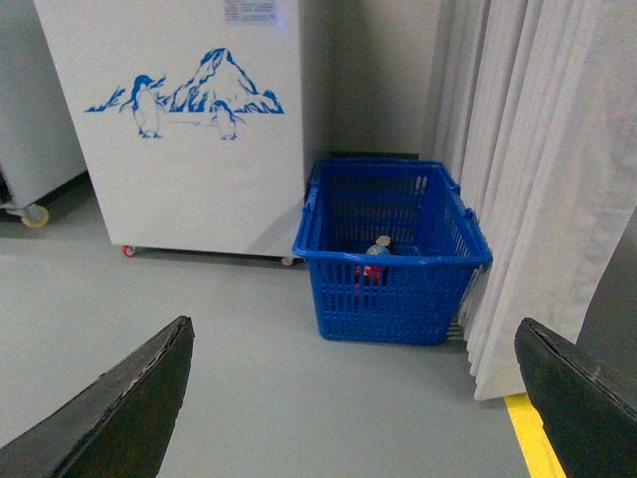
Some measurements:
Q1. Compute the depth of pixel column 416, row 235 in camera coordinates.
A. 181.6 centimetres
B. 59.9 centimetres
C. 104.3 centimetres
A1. C

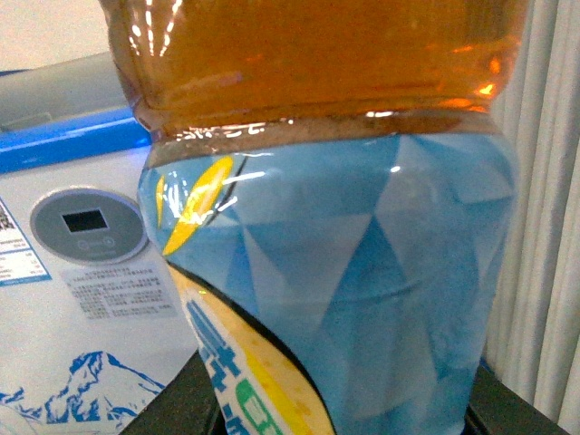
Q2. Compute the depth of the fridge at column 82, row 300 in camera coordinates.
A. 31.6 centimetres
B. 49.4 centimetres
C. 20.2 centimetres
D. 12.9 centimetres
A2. A

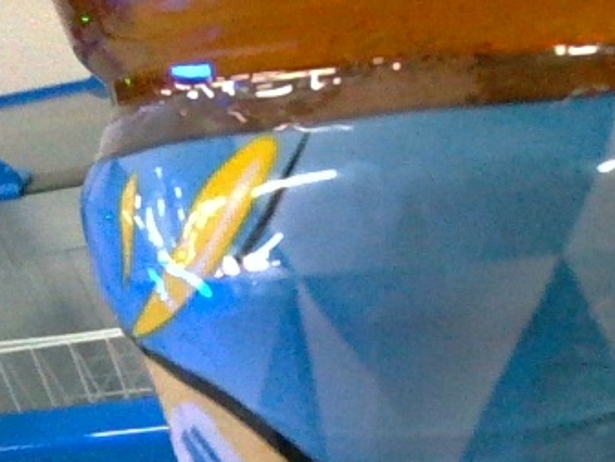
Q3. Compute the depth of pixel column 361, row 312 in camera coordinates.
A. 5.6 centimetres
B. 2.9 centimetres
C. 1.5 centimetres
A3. A

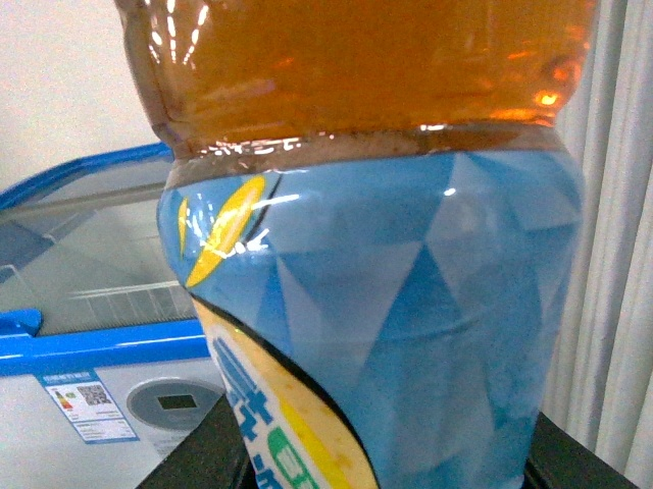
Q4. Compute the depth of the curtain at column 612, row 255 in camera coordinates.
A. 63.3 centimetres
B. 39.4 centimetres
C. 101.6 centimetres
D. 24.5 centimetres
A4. B

